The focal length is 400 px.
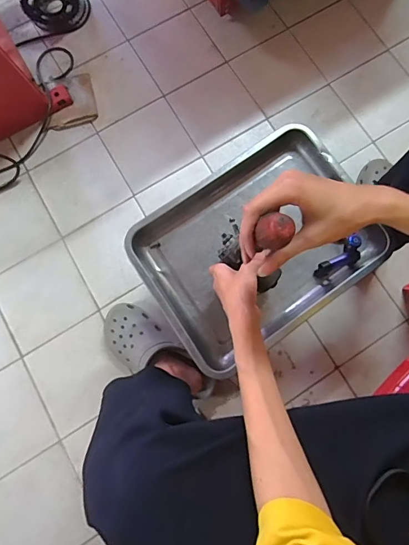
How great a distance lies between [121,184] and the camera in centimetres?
100.5

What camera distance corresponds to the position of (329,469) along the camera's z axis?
0.45m

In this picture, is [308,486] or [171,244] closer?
[308,486]

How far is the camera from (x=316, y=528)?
365 millimetres

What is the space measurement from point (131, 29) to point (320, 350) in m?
1.01

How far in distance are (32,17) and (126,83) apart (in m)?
0.32

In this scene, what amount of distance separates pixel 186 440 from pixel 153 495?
0.187 feet

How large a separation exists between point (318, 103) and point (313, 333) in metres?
0.60

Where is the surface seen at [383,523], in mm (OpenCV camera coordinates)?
(172, 233, 411)

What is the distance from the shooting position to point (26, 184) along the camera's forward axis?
3.337ft

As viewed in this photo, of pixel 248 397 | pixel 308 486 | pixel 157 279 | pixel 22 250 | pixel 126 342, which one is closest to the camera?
pixel 308 486

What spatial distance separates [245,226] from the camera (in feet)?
1.21

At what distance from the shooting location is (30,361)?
0.98 m

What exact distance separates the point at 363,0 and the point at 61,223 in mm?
1062

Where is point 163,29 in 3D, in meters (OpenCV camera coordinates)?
(-0.118, -0.691, 1.038)

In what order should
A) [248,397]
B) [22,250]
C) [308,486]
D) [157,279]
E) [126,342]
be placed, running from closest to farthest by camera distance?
[308,486]
[248,397]
[157,279]
[126,342]
[22,250]

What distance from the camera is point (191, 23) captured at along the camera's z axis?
1.02 metres

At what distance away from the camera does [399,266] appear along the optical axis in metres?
0.93

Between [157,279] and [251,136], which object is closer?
[157,279]

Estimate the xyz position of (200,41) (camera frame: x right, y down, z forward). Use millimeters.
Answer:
(-12, -661, 1046)

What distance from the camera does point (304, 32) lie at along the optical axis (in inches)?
40.05

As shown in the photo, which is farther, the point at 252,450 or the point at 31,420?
the point at 31,420

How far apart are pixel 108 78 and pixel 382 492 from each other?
3.476 feet
